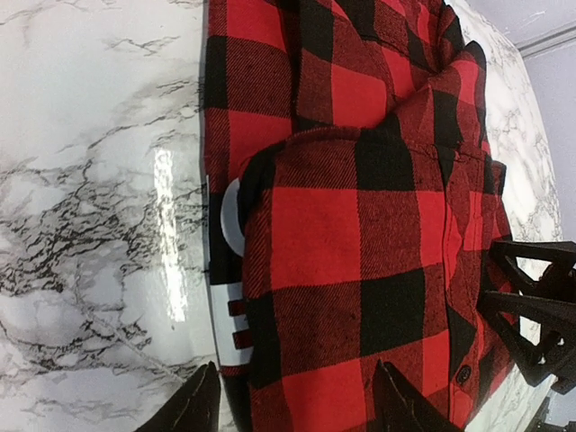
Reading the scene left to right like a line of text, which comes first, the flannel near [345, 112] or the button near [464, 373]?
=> the flannel
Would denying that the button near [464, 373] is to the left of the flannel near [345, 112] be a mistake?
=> no
